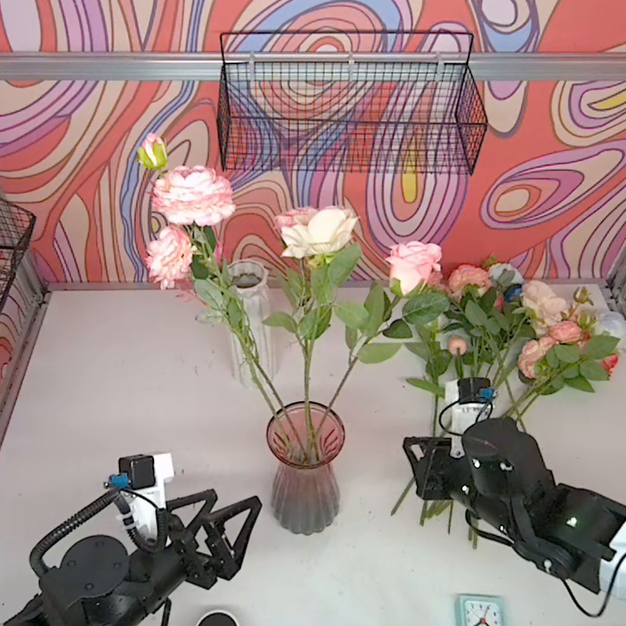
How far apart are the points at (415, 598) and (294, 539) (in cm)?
18.9
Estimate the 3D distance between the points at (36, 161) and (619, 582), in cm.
105.0
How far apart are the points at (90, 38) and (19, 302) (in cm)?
54.0
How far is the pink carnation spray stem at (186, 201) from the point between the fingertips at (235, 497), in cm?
33.3
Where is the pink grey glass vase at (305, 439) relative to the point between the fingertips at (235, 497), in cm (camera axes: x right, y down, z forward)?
7.9, -4.9, 11.3
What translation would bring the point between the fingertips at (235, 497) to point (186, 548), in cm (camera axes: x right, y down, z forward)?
-3.6, 2.4, -10.3
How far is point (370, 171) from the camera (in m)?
1.109
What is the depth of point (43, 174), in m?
1.078
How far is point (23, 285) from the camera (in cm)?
122.1
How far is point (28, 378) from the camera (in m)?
1.092
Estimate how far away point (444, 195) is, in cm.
114.2
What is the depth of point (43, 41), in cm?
91.2
